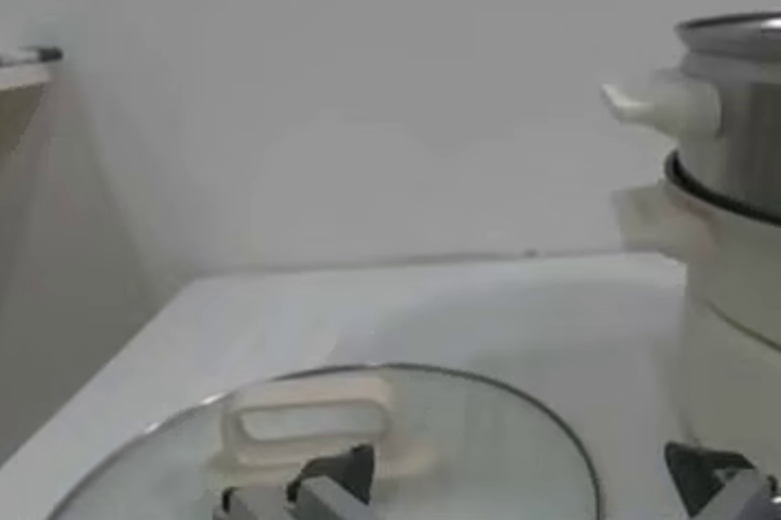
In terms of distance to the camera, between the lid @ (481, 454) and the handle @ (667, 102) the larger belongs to the lid.
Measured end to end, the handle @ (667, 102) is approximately five centimetres.
